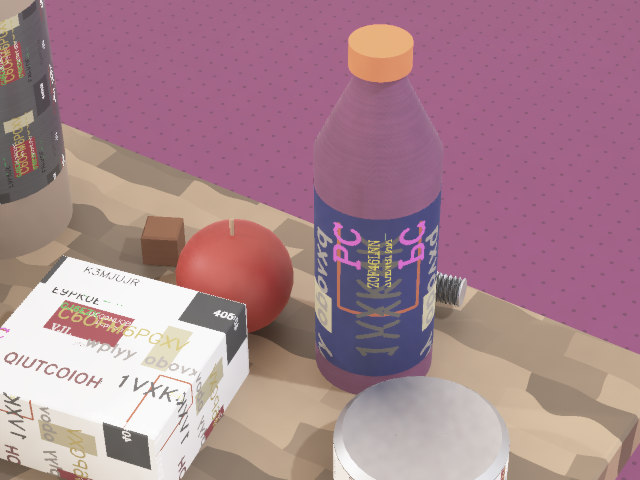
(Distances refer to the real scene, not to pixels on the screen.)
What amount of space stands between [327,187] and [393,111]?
0.051 meters

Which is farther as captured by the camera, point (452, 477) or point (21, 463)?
point (21, 463)

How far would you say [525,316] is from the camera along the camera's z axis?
0.826m

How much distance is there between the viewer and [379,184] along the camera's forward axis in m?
0.691

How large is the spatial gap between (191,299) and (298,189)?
5.743ft

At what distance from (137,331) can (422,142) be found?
0.175m

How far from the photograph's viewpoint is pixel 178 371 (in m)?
0.721

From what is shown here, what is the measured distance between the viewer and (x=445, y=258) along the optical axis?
92.97 inches

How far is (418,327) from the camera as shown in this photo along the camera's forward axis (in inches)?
29.84

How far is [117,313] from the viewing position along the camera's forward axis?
0.755 meters

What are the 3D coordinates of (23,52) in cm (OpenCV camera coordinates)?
(-16.1, -10.2, 80.0)

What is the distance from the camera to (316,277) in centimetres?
75.6

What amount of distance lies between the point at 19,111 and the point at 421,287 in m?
0.249

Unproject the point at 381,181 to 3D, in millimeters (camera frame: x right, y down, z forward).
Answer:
(29, -27, 691)

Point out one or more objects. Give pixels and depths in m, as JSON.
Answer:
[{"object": "cube", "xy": [162, 240], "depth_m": 0.850}]

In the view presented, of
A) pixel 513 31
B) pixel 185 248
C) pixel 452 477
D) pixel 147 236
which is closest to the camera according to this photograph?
pixel 452 477

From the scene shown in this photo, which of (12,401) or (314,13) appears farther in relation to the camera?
(314,13)

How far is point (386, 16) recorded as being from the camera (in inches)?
116.76
